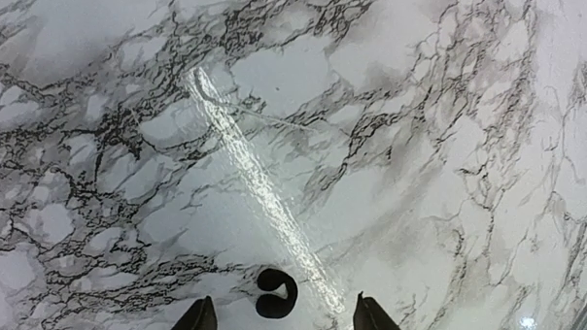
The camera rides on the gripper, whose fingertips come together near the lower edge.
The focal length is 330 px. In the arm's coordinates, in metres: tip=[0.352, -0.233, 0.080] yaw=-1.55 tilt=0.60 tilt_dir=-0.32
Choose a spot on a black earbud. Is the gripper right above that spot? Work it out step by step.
Black earbud: at (272, 307)
Going straight down, the gripper lands at: (253, 262)
Offset right in the picture ≈ 0.010 m
Offset up in the picture ≈ -0.026 m
Picture right, in the arm's axes = (cos(yaw), sin(yaw)) = (cos(-1.55), sin(-1.55)) = (0.021, -1.000)
Picture up, in the arm's axes = (-sin(yaw), cos(yaw)) = (1.000, 0.021)
Move = offset right × picture right + offset up × picture up = 0.010 × (0.021, -1.000) + (-0.026) × (1.000, 0.021) = (-0.026, -0.011) m
New position = tip + move = (0.352, -0.233) + (-0.026, -0.011) = (0.326, -0.244) m
Distance to move = √((-0.026)² + (-0.011)²) = 0.028 m
Lined up (within 0.02 m)? 0.028 ≥ 0.02, so no
